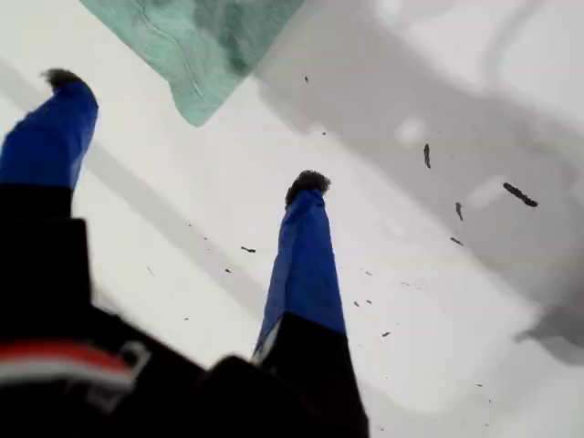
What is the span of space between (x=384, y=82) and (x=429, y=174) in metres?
0.05

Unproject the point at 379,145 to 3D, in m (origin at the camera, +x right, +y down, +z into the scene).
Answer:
(0.042, -0.034, 0.207)

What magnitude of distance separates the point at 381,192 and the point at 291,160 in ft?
0.16

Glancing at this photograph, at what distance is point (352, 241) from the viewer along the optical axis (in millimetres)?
246

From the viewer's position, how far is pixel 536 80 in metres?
0.17

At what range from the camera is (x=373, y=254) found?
24.4 centimetres

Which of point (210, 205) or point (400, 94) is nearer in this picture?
point (400, 94)

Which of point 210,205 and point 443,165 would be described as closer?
point 443,165

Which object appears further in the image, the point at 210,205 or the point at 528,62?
the point at 210,205

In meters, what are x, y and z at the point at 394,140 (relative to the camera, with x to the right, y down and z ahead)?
(0.048, -0.036, 0.202)

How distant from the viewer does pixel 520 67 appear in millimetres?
165

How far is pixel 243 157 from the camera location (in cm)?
24.7

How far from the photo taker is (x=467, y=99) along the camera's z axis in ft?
0.59

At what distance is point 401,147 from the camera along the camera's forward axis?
20.3 cm

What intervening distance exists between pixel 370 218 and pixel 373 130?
50mm

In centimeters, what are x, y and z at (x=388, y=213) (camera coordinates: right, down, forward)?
(5.0, -0.3, 22.5)

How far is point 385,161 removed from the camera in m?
0.21

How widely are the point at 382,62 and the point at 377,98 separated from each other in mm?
15

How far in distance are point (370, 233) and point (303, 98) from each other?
3.10 inches

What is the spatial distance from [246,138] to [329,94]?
0.183 ft

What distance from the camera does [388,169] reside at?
0.21 m
